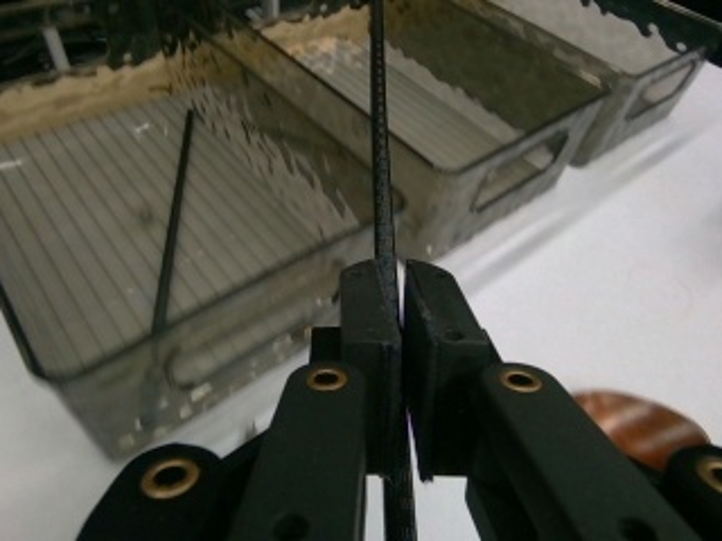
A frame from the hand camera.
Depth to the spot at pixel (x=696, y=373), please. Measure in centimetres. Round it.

28

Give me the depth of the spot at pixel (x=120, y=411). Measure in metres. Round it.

0.18

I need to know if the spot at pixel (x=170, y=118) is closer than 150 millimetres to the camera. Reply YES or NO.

NO

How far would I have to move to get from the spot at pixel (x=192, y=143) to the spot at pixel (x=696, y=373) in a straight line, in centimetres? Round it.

34

